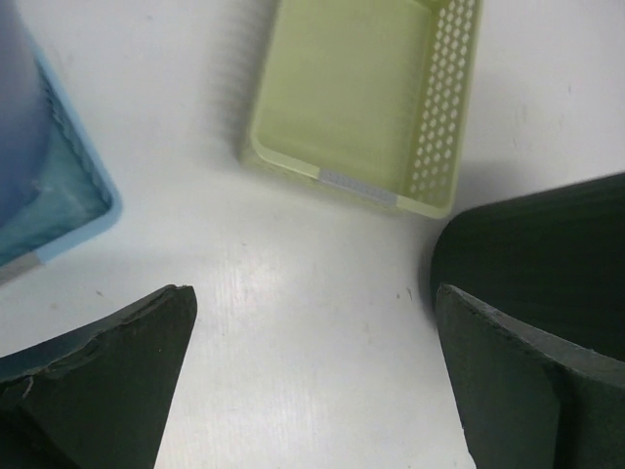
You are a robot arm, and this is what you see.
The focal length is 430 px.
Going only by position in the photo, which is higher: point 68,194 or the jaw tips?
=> point 68,194
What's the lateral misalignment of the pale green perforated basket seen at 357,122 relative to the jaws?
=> 49 mm to the right
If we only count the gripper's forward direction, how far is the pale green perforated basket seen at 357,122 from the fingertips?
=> 330 mm
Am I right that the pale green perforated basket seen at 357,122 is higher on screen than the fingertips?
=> yes
